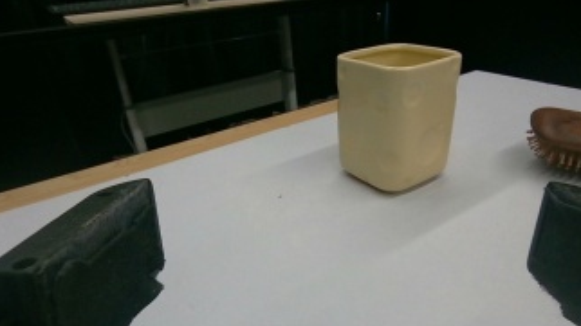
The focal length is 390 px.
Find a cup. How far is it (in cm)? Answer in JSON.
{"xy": [396, 78], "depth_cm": 28.7}
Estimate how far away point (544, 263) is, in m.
0.086
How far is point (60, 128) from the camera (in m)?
1.433
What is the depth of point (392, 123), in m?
0.307
